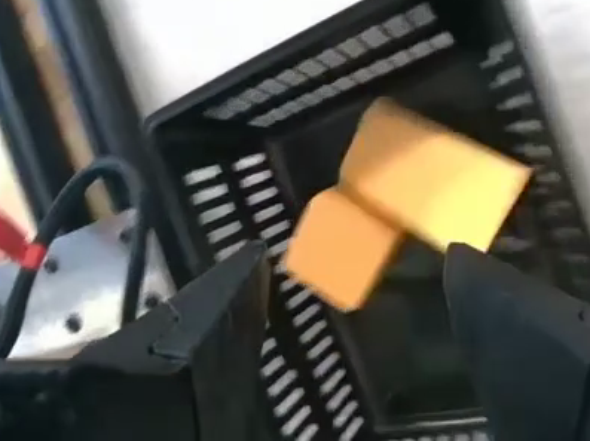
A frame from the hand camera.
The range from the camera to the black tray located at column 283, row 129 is 18 centimeters.
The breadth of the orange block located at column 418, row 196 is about 3 centimeters.
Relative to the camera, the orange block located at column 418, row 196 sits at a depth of 14 centimeters.
